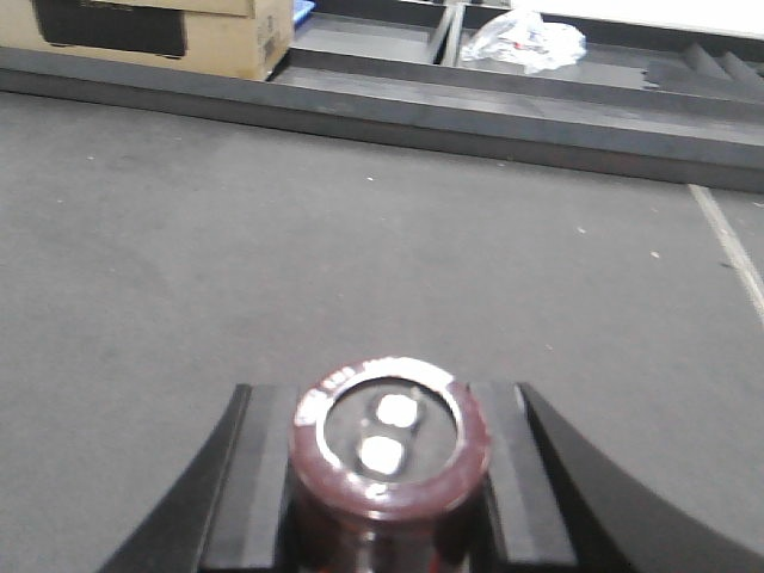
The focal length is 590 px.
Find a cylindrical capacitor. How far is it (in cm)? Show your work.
Position in the image: (390, 442)
Opposite edges: (291, 464), (487, 464)
Size in the image = 487 - 291 = 196 px
Real size: about 2.9 cm
Distance = focal length * real size / size in the image = 590 * 2.9 / 196 = 8.7 cm
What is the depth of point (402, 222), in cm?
79.2
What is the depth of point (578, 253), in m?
0.78
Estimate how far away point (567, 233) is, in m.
0.81
